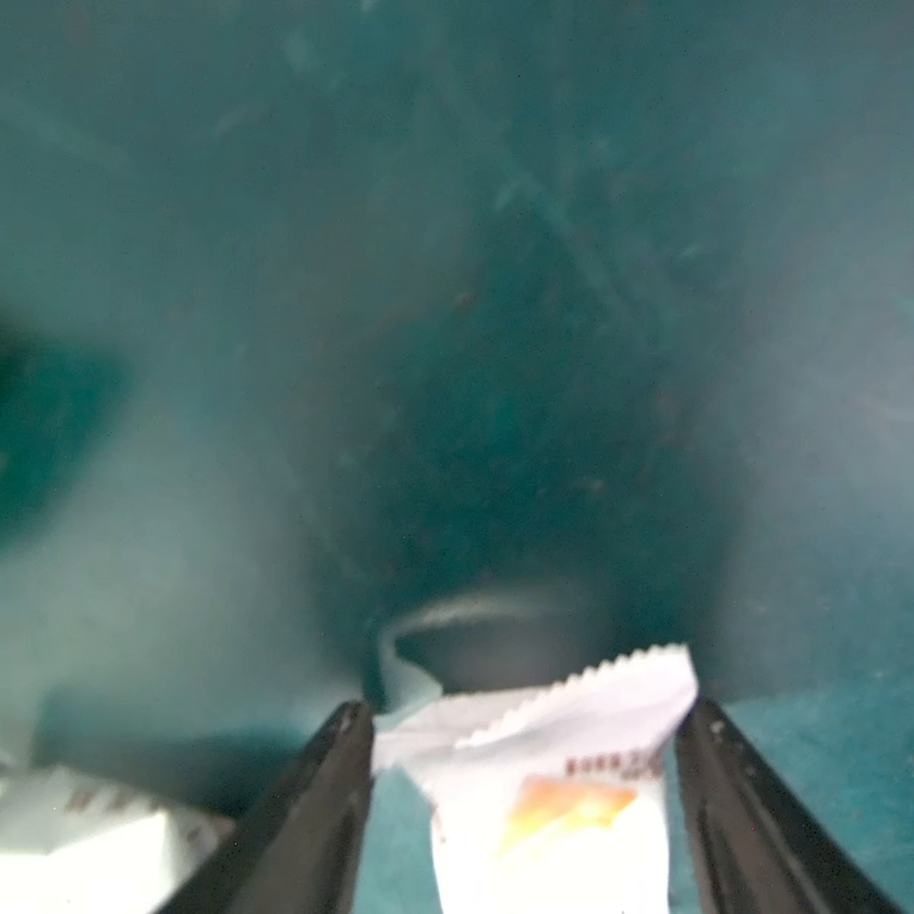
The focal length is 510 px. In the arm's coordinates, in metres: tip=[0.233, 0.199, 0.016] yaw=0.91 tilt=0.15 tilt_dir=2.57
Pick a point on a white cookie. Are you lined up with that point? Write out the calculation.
White cookie: pixel (560, 791)
Where the gripper would land: (515, 738)
Error right in the picture ≈ 0.007 m
Error up in the picture ≈ -0.001 m
Picture right, in the arm's axes = (cos(yaw), sin(yaw)) = (cos(0.91), sin(0.91)) = (0.614, 0.790)
Picture up, in the arm's axes = (-sin(yaw), cos(yaw)) = (-0.790, 0.614)
Move = error right · picture right + error up · picture up = 0.007 · (0.614, 0.790) + (-0.001) · (-0.790, 0.614) = (0.005, 0.005) m
New position = tip + move = (0.233, 0.199) + (0.005, 0.005) = (0.238, 0.204) m
Length of the move = √(0.005² + 0.005²) = 0.007 m
Lined up (within 0.02 m)? 0.007 < 0.02, so yes
